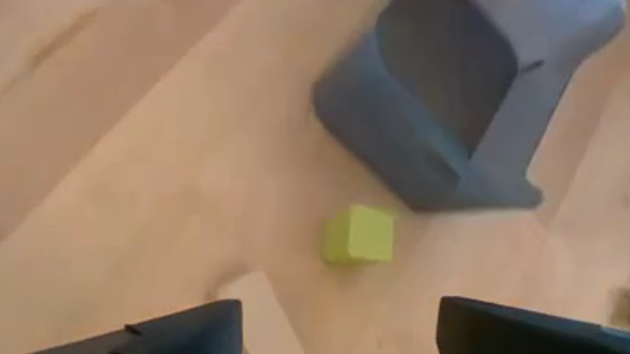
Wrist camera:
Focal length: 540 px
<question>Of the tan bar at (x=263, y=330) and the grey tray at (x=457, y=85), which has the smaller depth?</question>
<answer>Going with the tan bar.</answer>
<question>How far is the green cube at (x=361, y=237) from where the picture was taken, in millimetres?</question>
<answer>Maybe 308 mm.</answer>
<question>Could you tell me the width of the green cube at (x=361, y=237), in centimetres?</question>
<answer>Roughly 4.2 cm.</answer>
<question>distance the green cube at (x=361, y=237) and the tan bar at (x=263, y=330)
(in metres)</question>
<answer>Close to 0.076 m.</answer>
